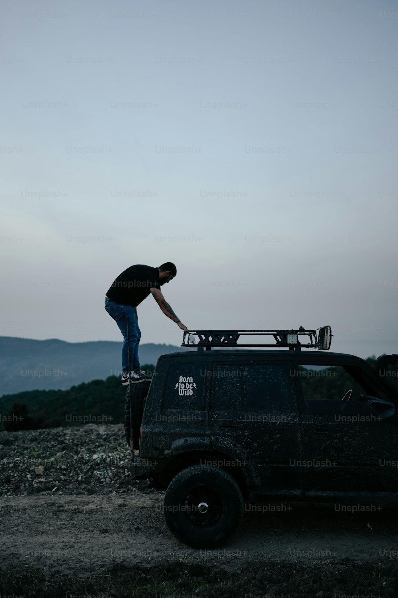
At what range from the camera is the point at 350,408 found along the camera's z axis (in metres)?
5.46

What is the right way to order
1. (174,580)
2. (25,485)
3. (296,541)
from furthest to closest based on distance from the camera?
1. (25,485)
2. (296,541)
3. (174,580)

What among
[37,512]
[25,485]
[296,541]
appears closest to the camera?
[296,541]

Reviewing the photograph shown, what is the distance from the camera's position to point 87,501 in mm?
7617

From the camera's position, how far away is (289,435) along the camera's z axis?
17.7 ft

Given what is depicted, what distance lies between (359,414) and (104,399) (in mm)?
21661

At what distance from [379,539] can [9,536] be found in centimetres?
462

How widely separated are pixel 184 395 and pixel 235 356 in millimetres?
768

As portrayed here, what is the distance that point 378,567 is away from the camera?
479cm

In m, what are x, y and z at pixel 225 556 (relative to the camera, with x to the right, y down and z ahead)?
(0.29, 2.85, 5.18)

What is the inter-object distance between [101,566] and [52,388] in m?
32.2

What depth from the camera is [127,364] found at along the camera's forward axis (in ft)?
21.6

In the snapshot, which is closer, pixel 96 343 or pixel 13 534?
pixel 13 534

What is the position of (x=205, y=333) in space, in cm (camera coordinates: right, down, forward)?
(9, 42, 582)

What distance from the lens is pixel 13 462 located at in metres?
9.94

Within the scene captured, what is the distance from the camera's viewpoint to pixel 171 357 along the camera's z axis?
18.9 ft

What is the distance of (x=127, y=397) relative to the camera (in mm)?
5895

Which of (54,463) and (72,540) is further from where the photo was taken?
(54,463)

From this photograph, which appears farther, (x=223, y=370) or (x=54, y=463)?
(x=54, y=463)

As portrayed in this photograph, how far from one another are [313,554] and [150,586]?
6.18ft

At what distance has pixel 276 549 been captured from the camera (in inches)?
212

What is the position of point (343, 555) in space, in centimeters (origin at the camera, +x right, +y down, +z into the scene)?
(161, 286, 521)

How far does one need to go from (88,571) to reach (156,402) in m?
1.88
